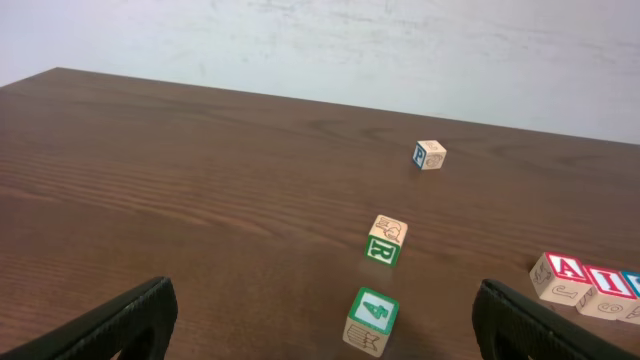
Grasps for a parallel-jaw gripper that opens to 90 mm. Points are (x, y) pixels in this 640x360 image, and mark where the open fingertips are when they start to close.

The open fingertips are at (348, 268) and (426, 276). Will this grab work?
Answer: No

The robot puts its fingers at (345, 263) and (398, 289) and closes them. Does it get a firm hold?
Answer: No

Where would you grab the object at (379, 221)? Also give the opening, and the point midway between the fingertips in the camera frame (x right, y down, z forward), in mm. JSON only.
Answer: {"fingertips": [[358, 237], [410, 257]], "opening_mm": 51, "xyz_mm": [58, 63, 307]}

